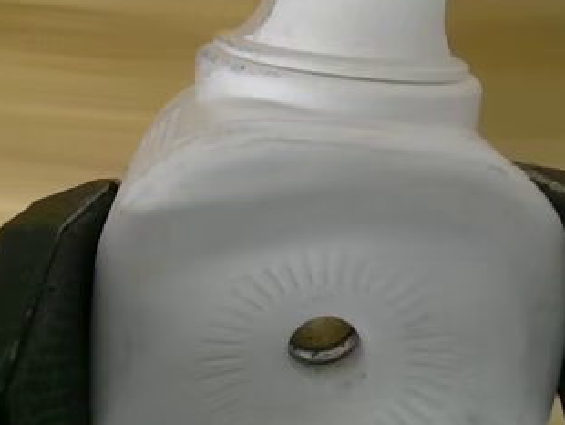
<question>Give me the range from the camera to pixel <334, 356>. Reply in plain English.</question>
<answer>It's about 0.087 m away.</answer>
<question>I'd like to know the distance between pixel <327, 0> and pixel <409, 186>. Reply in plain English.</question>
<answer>Approximately 0.023 m.</answer>
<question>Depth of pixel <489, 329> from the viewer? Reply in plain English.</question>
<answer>It's about 0.085 m away.</answer>
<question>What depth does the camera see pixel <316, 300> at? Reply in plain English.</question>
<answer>That's 0.082 m.</answer>
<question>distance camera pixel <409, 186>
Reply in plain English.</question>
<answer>0.077 m from the camera.</answer>
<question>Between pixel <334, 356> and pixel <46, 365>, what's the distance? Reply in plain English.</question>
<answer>Roughly 0.034 m.</answer>
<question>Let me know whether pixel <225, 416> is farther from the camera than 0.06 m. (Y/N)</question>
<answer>Y</answer>
